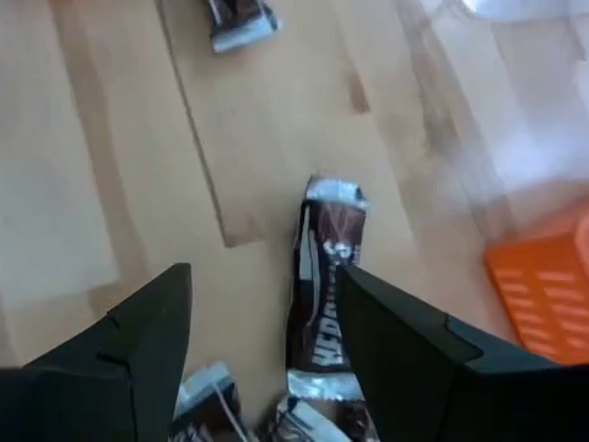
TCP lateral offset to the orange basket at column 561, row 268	110mm to the right.
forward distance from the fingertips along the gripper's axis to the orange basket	35mm.
